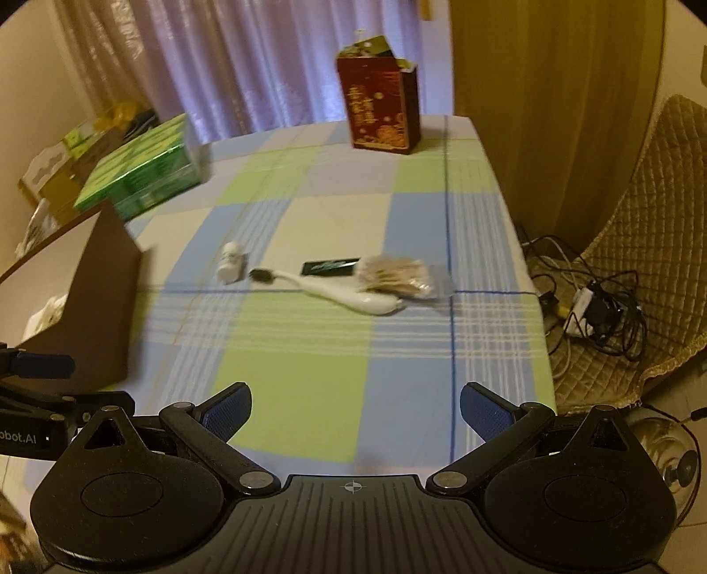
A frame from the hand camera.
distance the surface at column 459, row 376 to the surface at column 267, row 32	60 in
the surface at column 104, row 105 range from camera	50 in
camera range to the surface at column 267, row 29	40 in
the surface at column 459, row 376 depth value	11 in
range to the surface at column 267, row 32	41 in
